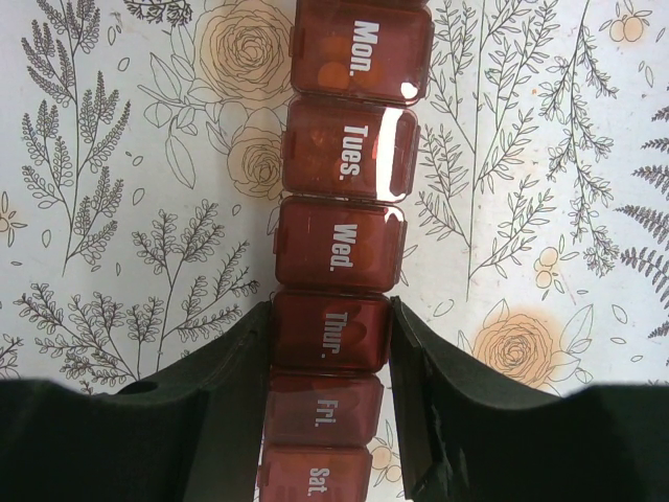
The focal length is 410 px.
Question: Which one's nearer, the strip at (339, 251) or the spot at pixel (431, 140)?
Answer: strip at (339, 251)

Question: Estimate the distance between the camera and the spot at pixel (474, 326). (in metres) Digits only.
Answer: 0.184

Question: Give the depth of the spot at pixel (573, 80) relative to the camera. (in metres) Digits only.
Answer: 0.176

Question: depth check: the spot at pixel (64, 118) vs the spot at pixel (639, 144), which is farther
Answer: spot at pixel (639, 144)

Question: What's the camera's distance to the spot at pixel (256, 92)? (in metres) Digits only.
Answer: 0.156

